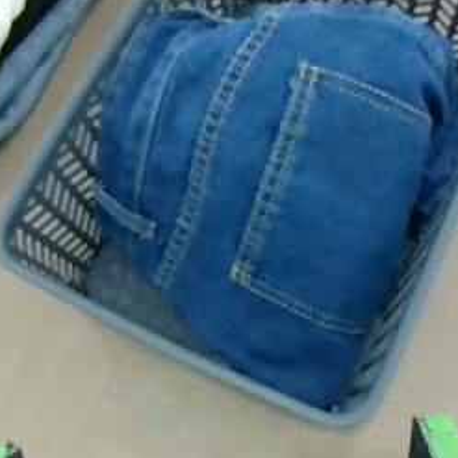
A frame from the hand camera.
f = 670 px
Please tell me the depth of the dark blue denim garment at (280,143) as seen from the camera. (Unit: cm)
35 centimetres
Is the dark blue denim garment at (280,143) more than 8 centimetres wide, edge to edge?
yes
